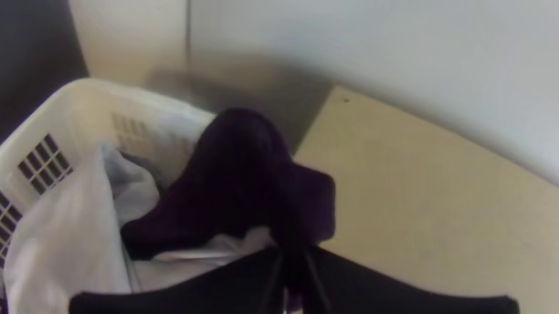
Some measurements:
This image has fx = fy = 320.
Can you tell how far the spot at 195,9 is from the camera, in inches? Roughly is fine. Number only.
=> 24
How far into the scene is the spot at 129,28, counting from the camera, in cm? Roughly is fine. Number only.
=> 76
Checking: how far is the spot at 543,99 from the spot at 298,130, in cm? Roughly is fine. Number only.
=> 51
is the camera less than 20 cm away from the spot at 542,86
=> no
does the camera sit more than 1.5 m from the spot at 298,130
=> no
